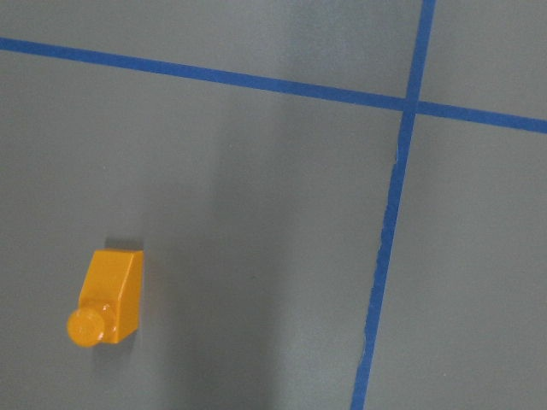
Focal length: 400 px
the point at column 221, row 348 depth: 31.6 cm
the point at column 140, row 61 camera depth: 32.0 cm
the point at column 88, row 215 range from camera: 32.2 cm
the point at column 130, row 235 distance from lens: 32.0 cm
the point at column 417, row 131 z-depth: 30.9 cm
depth to the point at column 386, row 84: 31.0 cm
